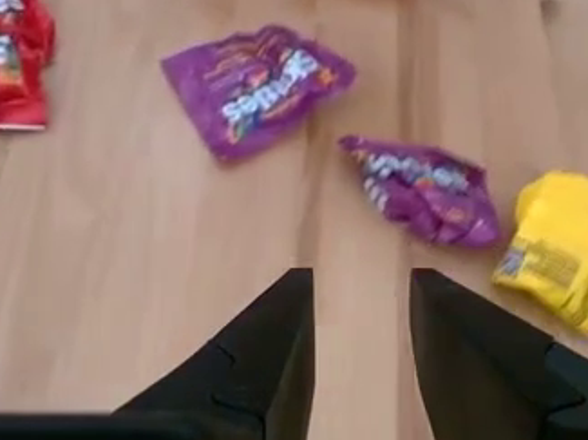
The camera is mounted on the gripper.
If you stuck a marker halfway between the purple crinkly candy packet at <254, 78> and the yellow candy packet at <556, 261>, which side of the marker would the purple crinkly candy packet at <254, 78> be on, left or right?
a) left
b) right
a
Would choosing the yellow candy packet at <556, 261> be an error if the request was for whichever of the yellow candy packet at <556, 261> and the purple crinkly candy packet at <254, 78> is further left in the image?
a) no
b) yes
b
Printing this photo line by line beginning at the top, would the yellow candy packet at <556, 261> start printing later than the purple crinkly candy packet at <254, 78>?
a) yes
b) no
a
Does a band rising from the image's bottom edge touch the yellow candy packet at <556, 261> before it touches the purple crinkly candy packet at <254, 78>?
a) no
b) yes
b
